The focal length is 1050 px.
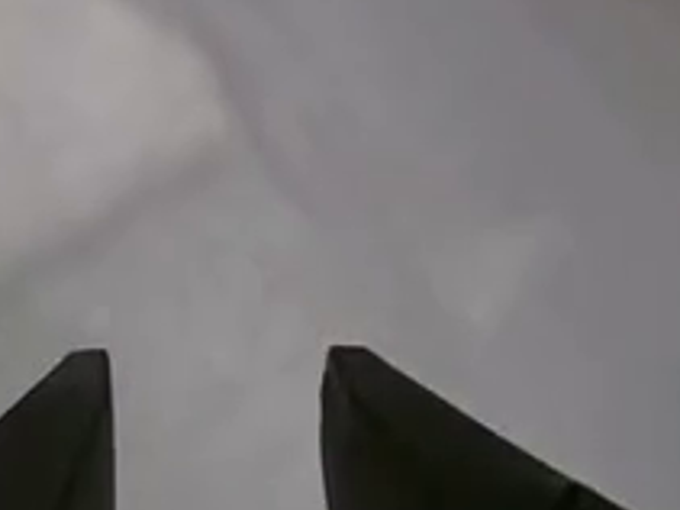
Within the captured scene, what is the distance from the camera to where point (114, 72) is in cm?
28.2

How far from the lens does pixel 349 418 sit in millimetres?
96

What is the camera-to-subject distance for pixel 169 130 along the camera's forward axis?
0.291 m

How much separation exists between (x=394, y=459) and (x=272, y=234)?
0.240 meters

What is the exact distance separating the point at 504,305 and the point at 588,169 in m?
0.055

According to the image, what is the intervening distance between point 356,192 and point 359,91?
0.032 metres

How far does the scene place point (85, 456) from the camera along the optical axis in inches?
3.04

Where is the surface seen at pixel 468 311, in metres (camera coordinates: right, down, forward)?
(0.038, 0.018, 0.348)

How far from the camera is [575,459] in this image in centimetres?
36.1

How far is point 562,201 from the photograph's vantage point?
36.4 centimetres

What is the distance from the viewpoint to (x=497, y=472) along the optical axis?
0.082m

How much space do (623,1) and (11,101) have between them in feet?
0.710

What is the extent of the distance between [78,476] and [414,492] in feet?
0.083

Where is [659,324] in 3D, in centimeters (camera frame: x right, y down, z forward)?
(10.2, 2.3, 37.5)

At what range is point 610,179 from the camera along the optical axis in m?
0.371

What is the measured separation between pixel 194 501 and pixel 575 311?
0.140 m

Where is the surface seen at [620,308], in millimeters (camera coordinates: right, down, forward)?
(88, 17, 370)

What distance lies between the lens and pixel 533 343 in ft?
1.170
